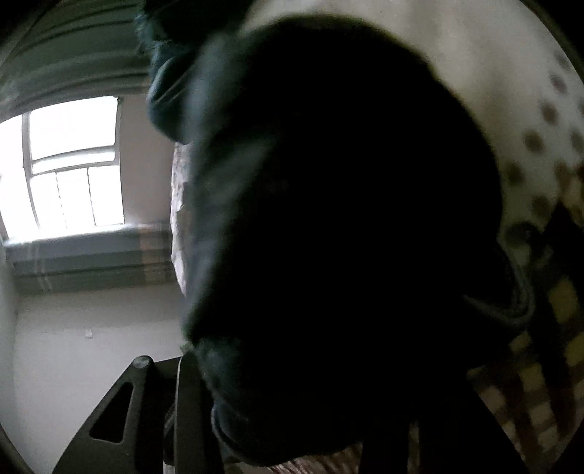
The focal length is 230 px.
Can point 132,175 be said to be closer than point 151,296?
Yes

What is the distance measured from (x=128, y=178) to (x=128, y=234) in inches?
19.77

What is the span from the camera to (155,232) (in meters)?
1.741

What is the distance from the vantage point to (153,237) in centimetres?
175.1

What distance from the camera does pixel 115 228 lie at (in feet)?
4.871

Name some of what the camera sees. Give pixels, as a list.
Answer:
- pants [347, 237]
- bright window [69, 164]

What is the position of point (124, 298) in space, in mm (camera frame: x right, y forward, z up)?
(-1719, 1773, -535)

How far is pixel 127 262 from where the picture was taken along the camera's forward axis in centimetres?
171.3

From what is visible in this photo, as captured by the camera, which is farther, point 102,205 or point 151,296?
point 151,296

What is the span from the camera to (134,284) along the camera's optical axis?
1878 mm

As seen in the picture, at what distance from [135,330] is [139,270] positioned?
59.5cm

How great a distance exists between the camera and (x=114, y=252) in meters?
1.586

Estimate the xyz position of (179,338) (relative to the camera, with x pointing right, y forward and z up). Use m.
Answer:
(-1.055, 1.778, -0.858)

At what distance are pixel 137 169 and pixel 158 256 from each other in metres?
0.875

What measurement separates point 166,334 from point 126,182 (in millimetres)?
1404

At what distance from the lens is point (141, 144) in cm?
127.9

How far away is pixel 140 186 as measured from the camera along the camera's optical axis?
4.849 feet
